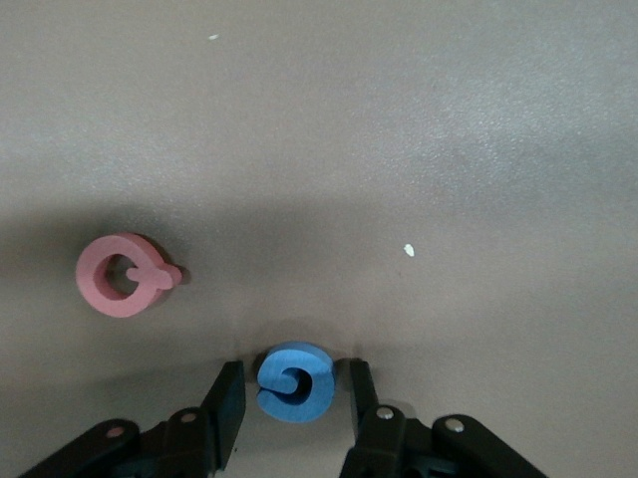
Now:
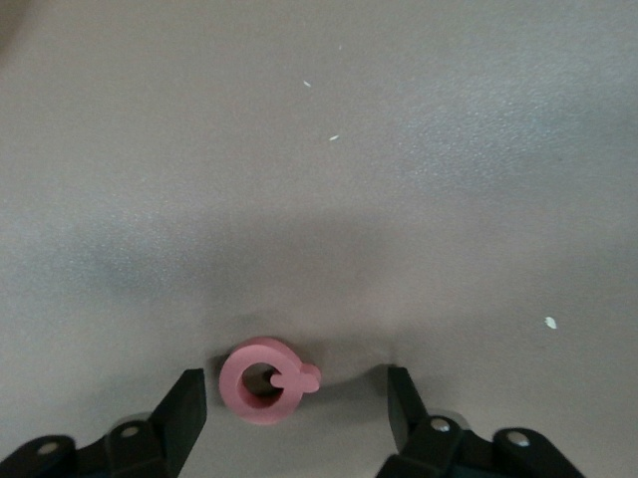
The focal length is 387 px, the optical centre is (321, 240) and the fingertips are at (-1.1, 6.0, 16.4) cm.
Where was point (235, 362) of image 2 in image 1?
[96, 248]
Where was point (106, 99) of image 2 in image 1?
out of view
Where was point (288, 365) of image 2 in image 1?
[144, 259]
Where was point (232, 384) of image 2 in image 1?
[88, 268]
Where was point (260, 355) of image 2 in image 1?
[119, 246]
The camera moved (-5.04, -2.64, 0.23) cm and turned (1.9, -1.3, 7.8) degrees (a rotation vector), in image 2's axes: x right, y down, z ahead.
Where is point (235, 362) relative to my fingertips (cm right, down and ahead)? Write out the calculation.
Match in image 1: (96, 248)
Lens distortion: small
With the camera's turn undone = (96, 248) rotated by (-1.9, 1.3, -7.8) degrees = (111, 290)
Parallax in x = 111 − 235 = -124 px
Pixels from centre = 111 − 321 = -210 px
Depth = (focal length × move right − pixels from centre × move ahead) / parallax = (387 × (-5.04) − (-210) × 0.23) / (-124) = (-1950.48 − (-48.3)) / (-124) = -1902.18 / (-124) = 15.3 cm
Right of the camera = (x − centre x) × depth / focal length = (235 − 321) × 15.3 / 387 = -3.4 cm
Down from the camera = (y − centre y) × depth / focal length = (362 − 240) × 15.3 / 387 = 4.8 cm
From the fingertips = (right, down, depth) − fingertips = (-3.4, 4.8, 15.3) − (-1.1, 6.0, 16.4) = (-2.3, -1.2, -1.1) cm
Would the fingertips close on that exact spot? maybe
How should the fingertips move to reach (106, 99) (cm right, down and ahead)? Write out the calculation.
Match in image 1: out of view, so can't triangulate
Depth ≈ 14.9 cm
Right of the camera = (x − centre x) × depth / focal length = (106 − 321) × 14.9 / 387 = -8.3 cm
Down from the camera = (y − centre y) × depth / focal length = (99 − 240) × 14.9 / 387 = -5.4 cm
From the fingertips = (right, down, depth) − fingertips = (-8.3, -5.4, 14.9) − (-1.1, 6.0, 16.4) = (-7.2, -11.4, -1.5) cm
Would the fingertips close on that exact spot? no
